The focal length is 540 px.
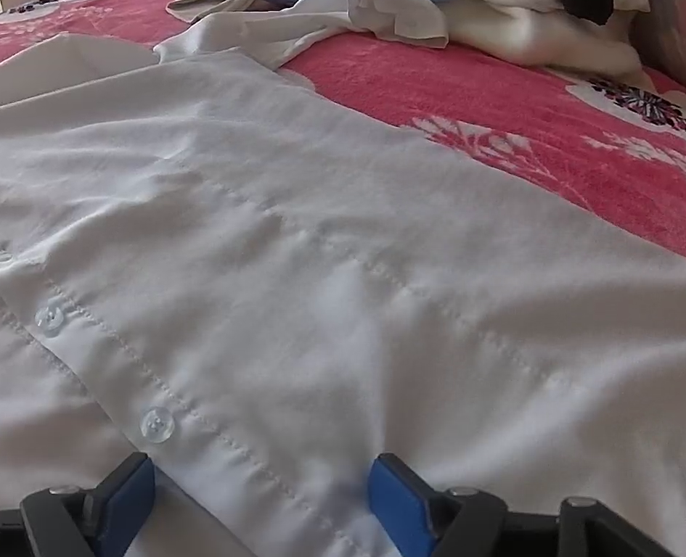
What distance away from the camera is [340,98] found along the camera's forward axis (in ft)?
1.201

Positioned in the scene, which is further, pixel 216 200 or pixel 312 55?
pixel 312 55

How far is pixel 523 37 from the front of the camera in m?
0.512

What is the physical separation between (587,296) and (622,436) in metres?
0.068

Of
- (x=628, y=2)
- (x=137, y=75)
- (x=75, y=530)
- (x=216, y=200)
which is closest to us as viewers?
(x=75, y=530)

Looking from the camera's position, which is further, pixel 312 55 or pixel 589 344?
pixel 312 55

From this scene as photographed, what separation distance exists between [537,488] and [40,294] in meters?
0.193

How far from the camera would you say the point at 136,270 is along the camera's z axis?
20.5 cm

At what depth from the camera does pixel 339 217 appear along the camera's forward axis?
238mm

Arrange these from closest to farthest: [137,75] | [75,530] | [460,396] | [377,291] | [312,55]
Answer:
1. [75,530]
2. [460,396]
3. [377,291]
4. [137,75]
5. [312,55]

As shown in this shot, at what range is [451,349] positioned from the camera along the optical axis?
18.9cm

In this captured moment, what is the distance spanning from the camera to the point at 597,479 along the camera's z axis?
0.503 feet

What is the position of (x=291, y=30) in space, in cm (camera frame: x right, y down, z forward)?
(-4.2, -23.8, 48.1)

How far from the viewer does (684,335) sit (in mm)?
206

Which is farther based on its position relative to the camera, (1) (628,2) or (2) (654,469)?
(1) (628,2)

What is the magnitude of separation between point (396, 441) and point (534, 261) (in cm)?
11.2

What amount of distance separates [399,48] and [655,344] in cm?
39.0

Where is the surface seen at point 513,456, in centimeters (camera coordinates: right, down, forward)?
(5.5, 5.4, 15.8)

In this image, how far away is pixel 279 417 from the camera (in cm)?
16.1

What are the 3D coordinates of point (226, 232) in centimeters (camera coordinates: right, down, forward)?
(-4.8, -2.0, 22.6)

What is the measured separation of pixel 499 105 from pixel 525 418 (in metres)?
0.292

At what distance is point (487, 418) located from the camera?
0.553 ft
